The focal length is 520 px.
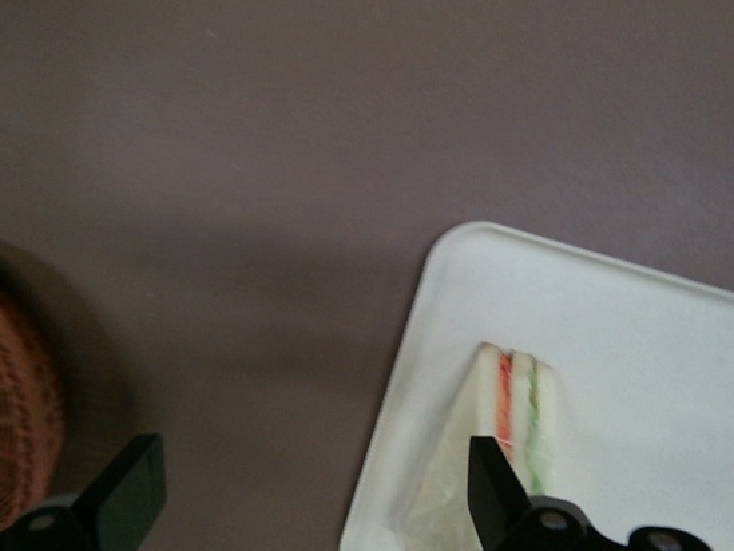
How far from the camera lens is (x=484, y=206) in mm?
330

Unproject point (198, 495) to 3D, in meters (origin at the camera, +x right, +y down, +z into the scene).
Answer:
(-0.123, 0.161, 0.376)

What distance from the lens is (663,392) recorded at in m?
0.32

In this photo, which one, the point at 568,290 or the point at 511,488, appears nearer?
the point at 511,488

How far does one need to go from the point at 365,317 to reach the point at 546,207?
0.442ft

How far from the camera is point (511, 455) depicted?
0.30 meters

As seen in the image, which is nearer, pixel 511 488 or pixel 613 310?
pixel 511 488

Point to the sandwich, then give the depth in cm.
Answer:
[504,405], 31.3 cm

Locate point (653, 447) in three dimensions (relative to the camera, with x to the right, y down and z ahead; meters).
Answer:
(0.180, 0.108, 0.327)

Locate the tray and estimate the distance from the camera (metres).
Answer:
(678,349), 0.320 metres

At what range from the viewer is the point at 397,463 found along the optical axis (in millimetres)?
350

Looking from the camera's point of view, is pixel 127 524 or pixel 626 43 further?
pixel 626 43

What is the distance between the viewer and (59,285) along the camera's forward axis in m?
0.38

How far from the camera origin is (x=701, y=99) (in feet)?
1.01

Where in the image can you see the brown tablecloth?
(264, 149)

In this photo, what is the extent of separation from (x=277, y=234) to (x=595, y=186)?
205mm

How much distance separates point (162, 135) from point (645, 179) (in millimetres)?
315

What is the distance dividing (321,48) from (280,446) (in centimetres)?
27.1

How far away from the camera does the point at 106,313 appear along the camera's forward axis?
0.37 meters

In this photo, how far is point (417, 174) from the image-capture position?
1.097 ft
